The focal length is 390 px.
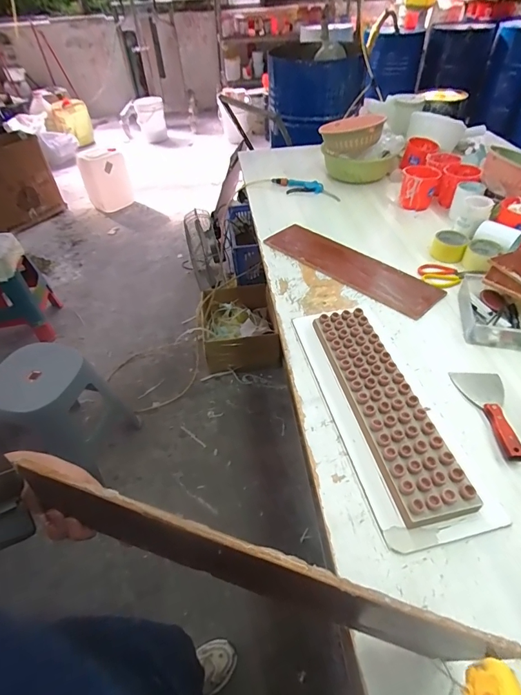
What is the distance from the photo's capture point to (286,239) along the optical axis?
120.5 centimetres

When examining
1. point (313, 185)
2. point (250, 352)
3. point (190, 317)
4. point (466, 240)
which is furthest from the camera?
point (190, 317)

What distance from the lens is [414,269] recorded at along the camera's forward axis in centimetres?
109.0

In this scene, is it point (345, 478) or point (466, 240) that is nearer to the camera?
point (345, 478)

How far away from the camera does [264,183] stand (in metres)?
1.529

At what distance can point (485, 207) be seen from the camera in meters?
1.092

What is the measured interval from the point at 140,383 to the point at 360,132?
1423mm

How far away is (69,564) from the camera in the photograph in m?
1.271

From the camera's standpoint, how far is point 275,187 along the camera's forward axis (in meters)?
1.492

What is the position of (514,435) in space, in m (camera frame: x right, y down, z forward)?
(0.447, 0.155, 0.680)

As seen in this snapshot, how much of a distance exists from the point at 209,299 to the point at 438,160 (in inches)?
44.66

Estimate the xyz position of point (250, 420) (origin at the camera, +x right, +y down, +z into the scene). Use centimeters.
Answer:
(-4.4, 32.3, 170.0)

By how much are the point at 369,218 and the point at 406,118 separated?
0.666 meters

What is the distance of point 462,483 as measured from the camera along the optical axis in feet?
1.967

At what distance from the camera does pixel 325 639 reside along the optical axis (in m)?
1.141

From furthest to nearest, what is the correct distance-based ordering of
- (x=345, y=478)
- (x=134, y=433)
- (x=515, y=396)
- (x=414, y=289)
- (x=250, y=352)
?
(x=250, y=352) > (x=134, y=433) > (x=414, y=289) > (x=515, y=396) > (x=345, y=478)

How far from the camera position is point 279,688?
1102 millimetres

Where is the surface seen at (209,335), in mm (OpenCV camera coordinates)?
(-255, -60, 1945)

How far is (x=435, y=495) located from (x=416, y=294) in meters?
0.548

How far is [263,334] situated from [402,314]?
38.82 inches

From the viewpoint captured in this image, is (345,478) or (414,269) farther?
(414,269)

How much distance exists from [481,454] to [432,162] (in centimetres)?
110.8

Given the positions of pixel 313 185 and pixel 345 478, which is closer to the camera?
pixel 345 478
